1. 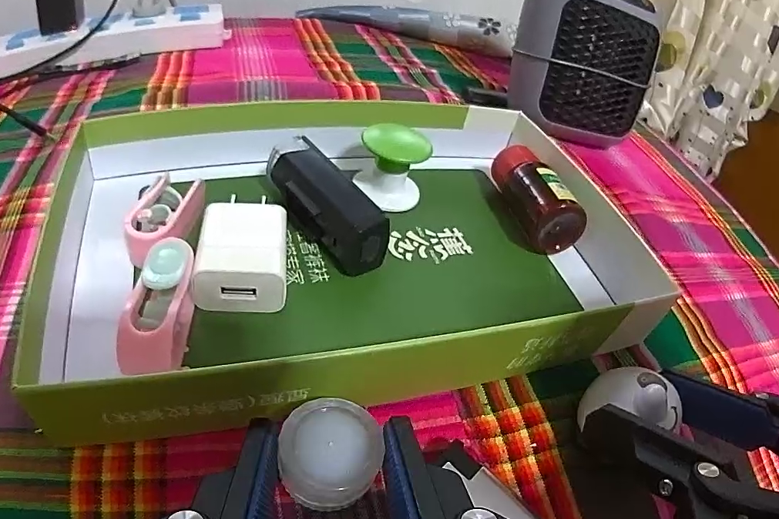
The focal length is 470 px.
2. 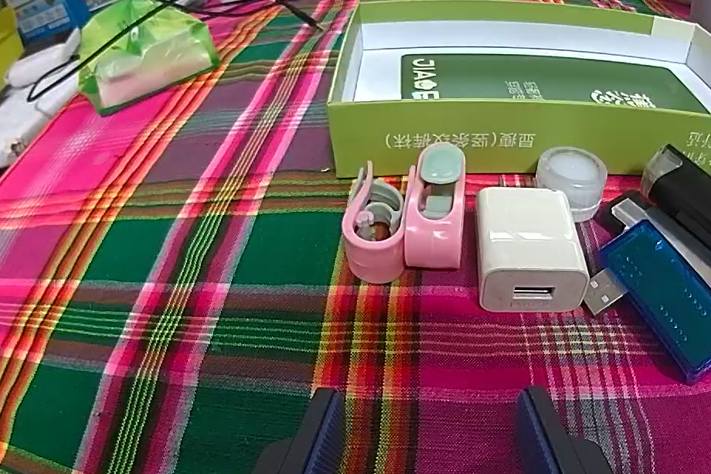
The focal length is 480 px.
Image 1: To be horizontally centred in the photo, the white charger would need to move right.
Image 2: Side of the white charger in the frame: right.
